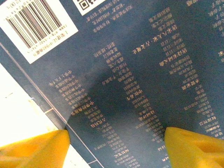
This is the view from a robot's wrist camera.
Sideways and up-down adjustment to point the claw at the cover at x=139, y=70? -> Right by 1.4 centimeters, then up by 4.4 centimeters
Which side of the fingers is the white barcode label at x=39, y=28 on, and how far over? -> Left by 4.3 centimeters
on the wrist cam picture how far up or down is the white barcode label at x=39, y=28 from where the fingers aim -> Up by 6.7 centimeters
